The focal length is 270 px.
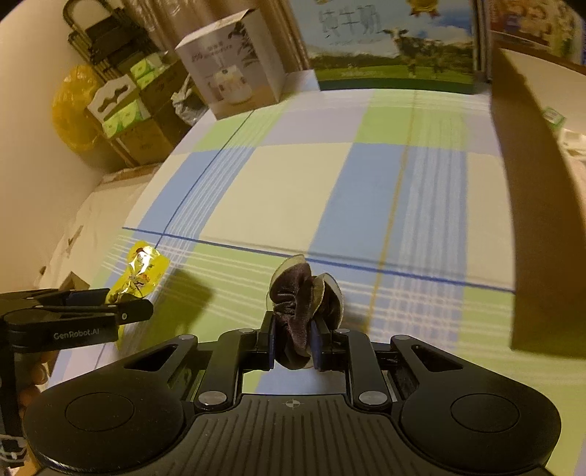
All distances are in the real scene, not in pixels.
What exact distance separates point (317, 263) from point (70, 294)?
25.6 centimetres

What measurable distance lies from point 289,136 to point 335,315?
0.316 metres

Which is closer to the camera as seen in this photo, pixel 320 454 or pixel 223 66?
pixel 320 454

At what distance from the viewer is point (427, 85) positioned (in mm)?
340

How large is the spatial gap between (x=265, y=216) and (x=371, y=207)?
0.116 m

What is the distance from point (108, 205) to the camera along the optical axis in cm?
109.3

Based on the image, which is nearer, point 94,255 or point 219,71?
point 219,71

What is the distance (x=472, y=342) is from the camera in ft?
0.550

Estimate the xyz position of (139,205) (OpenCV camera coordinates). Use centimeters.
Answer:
(-26.4, -8.3, 41.6)

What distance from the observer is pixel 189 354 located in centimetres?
7.9

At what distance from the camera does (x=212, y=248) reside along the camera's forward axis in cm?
30.5

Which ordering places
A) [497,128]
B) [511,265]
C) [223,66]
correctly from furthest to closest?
[223,66]
[497,128]
[511,265]

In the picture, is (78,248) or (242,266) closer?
(242,266)

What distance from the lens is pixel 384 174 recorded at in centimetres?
28.2

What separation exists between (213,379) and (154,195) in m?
0.433

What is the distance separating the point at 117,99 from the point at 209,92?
109.2 cm

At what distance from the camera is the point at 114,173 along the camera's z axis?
49.92 inches

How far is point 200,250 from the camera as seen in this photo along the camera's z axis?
1.016 ft

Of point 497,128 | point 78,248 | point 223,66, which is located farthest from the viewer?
point 78,248

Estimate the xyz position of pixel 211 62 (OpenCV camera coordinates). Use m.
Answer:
(-0.140, -0.331, 0.372)

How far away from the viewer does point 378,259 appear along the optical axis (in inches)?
9.17

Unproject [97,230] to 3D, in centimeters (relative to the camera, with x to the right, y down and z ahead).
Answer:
(-88.5, -10.6, 101.1)

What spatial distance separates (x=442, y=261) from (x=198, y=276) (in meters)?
0.247
